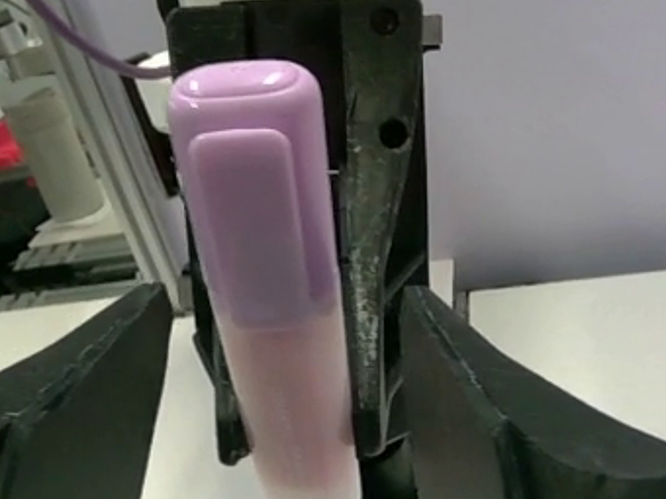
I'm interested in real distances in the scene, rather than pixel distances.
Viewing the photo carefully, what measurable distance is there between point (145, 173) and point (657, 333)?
0.503 meters

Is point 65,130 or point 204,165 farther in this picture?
point 65,130

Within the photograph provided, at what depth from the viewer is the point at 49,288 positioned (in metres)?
1.049

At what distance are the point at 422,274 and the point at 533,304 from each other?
517 mm

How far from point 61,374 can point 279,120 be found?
0.048 m

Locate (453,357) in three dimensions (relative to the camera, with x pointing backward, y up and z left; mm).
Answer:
(-105, -14, -16)

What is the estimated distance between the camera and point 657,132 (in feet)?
2.254

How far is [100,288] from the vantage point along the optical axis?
0.949m

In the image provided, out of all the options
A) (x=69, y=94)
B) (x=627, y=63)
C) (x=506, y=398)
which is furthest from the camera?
(x=69, y=94)

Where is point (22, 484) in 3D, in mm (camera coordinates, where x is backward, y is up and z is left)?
(-76, -23, 31)

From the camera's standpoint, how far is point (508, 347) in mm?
679

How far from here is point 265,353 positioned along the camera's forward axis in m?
0.143

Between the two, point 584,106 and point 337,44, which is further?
point 584,106

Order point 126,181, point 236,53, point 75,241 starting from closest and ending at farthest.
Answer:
point 236,53
point 126,181
point 75,241

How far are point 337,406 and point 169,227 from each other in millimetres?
684

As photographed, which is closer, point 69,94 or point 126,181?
point 69,94

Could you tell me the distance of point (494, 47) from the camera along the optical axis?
0.667 meters

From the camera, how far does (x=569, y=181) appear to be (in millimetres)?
727

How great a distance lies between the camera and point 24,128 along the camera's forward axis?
3.524ft

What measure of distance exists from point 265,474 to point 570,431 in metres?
0.098

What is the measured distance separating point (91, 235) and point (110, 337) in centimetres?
102.0

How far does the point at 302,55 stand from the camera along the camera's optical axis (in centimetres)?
21.8

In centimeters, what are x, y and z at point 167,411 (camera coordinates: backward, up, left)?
(-71.2, -14.9, 15.3)
